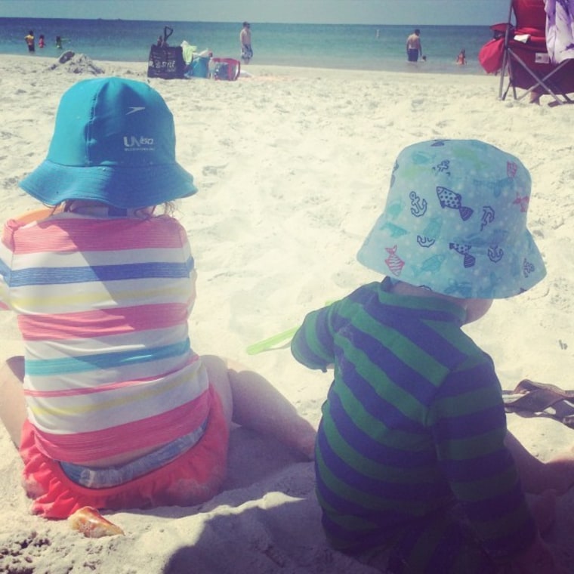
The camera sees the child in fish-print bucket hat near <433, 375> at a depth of 125 cm.
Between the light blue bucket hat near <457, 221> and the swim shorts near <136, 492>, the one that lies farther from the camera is the swim shorts.
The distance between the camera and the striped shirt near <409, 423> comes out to 128 cm.
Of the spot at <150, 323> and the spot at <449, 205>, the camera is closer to the spot at <449, 205>.
